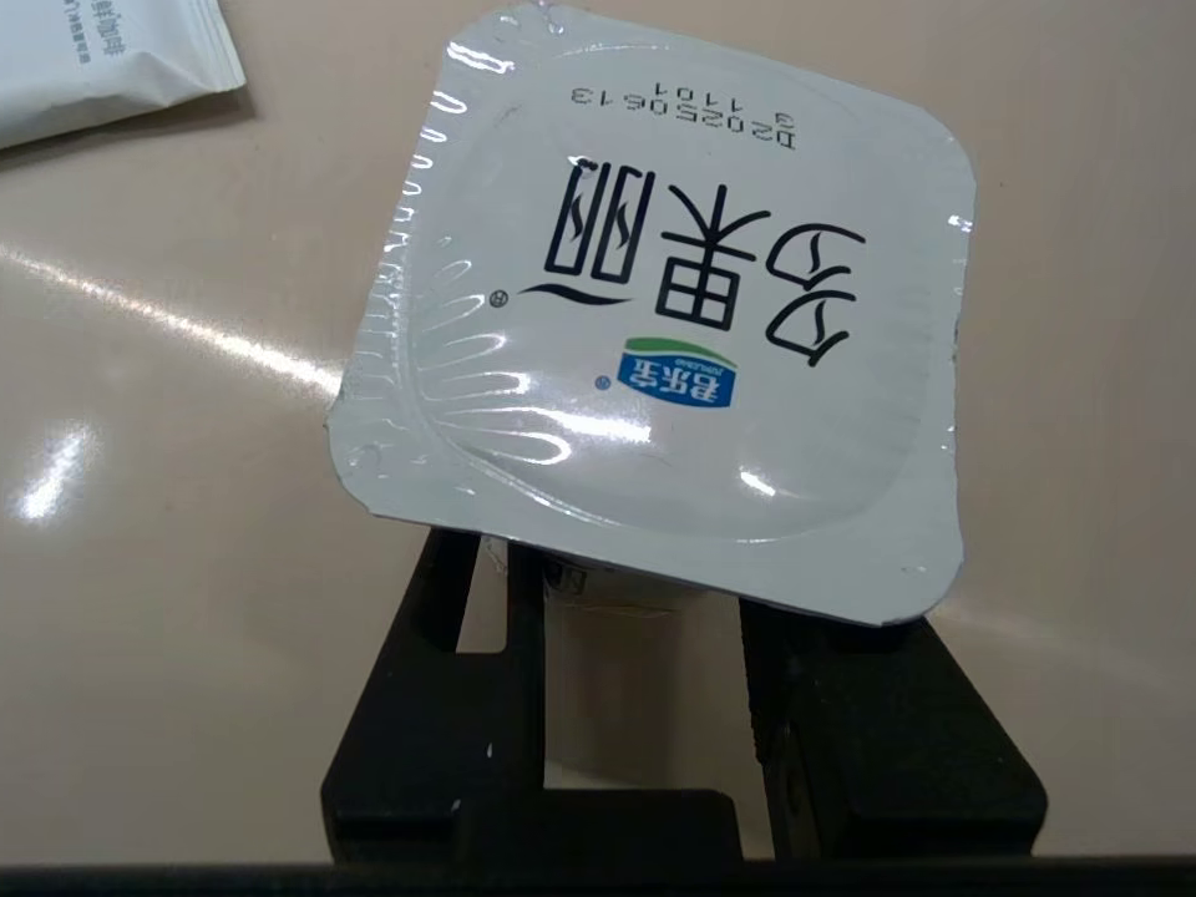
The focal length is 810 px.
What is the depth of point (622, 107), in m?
0.092
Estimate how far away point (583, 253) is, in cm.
8.6
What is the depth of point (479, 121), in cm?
9.1
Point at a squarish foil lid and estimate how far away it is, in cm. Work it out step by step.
Position in the image: (687, 323)
Endpoints: (387, 242), (954, 372)
Size in the image = sqrt((954 - 387)^2 + (372 - 242)^2) = 582 px
True size ≈ 6.2 cm
Depth = focal length * true size / size in the image = 810 * 6.2 / 582 = 8.6 cm
